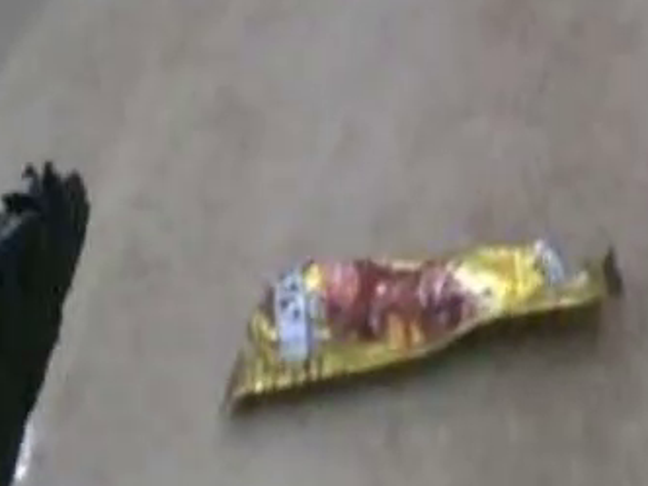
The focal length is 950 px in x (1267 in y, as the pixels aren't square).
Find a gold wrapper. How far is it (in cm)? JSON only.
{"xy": [412, 305], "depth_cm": 49.2}
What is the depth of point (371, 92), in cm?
62.6
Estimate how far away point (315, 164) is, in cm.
59.4
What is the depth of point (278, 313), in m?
0.505
